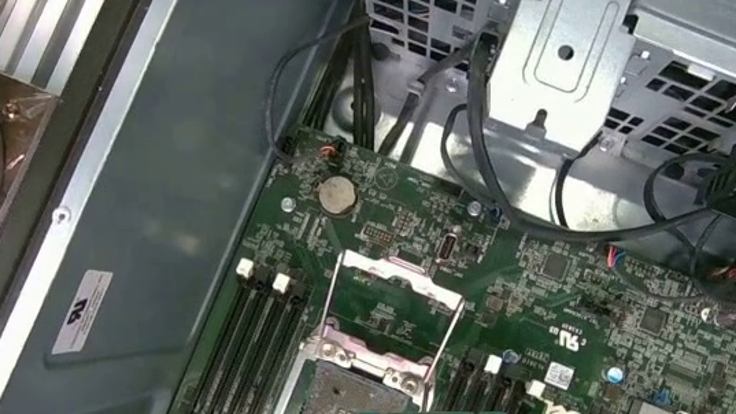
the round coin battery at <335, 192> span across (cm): 2.0
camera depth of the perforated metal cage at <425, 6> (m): 0.255
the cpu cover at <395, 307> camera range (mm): 290
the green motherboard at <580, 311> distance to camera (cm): 28.9
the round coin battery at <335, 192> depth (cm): 29.0
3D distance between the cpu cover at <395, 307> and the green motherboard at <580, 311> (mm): 98
